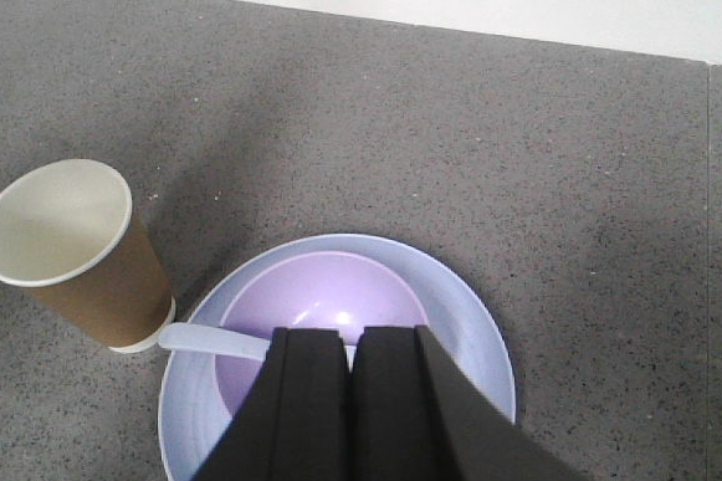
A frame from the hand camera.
Please provide the camera-relative position of the brown paper cup as an (x, y, z) triple in inches, using the convention x right, y up, z forward.
(-7.4, -0.7, 15.8)

